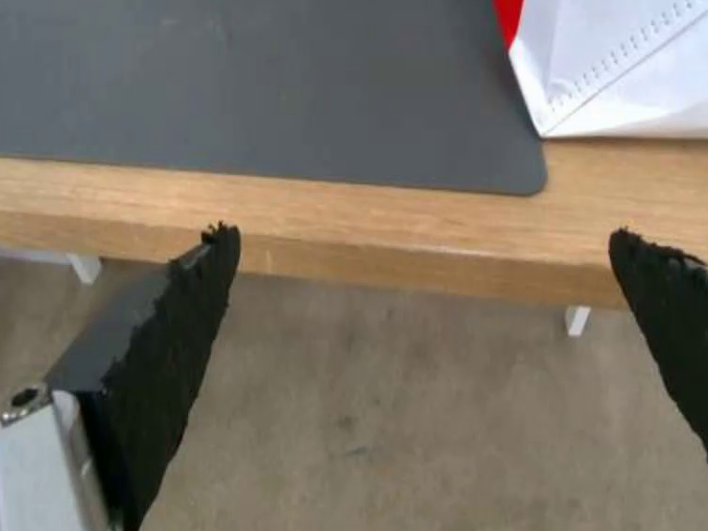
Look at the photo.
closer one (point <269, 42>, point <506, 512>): point <269, 42>
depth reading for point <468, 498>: 0.99 meters
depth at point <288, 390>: 1.14 meters
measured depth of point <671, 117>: 0.22 meters
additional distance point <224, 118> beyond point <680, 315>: 0.19 meters
